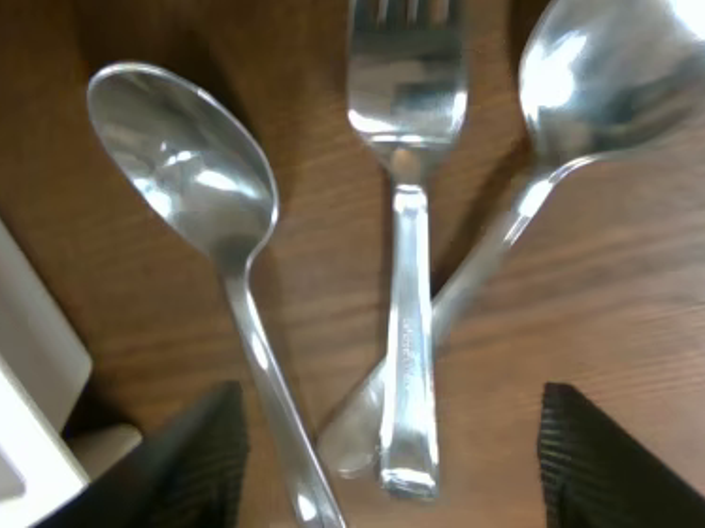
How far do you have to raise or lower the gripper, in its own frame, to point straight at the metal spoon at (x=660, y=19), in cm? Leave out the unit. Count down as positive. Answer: -5.1
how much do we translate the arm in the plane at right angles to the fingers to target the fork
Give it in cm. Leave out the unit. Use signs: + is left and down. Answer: -0.5, -3.4
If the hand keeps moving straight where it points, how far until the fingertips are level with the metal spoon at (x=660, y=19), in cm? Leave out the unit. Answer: 5.1
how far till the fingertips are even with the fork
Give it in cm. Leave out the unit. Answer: 6.3
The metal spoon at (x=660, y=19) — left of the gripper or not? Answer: No
